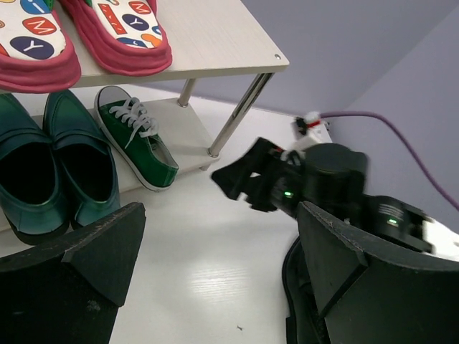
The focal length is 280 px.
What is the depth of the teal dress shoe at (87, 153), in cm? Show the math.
True span ≈ 8.3 cm
Edges: (59, 162), (109, 147)
Span in the image = √((109 − 59)² + (162 − 147)²) = 52 px
Depth = focal length × true span / span in the image = 280 × 8.3 / 52 = 44.7 cm
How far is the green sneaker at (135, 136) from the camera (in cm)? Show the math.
True span ≈ 9.2 cm
Edges: (118, 150), (156, 122)
Span in the image = √((156 − 118)² + (150 − 122)²) = 47 px
Depth = focal length × true span / span in the image = 280 × 9.2 / 47 = 54.8 cm
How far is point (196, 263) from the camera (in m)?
0.580
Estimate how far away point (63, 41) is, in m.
0.222
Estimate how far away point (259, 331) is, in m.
0.564
